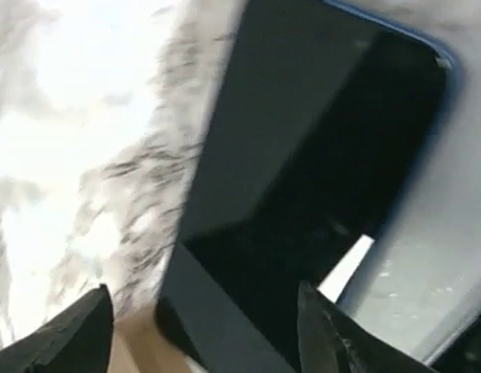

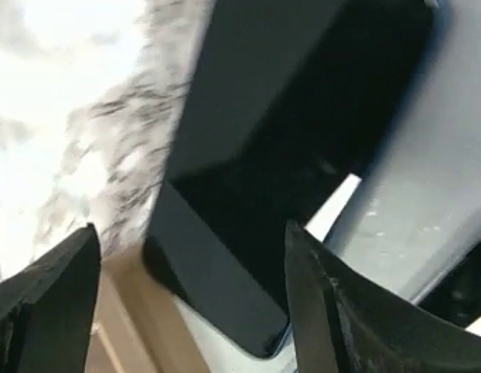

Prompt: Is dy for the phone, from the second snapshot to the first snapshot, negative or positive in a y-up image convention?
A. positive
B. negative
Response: B. negative

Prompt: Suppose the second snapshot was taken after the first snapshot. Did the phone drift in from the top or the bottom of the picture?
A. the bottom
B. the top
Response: A. the bottom

